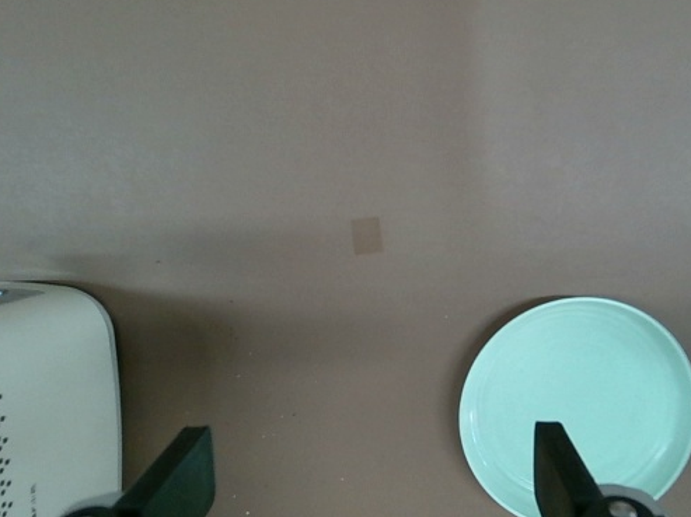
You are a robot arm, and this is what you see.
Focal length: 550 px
Which vertical edge of the picture, right or left, is nearest to the mint-green plate at (579, 408)?
[a] right [b] left
[a]
If the camera pans left, does the toaster at (27, 408) leave the frame later or earlier than whatever is at the centre right now?
[a] earlier [b] later
[b]
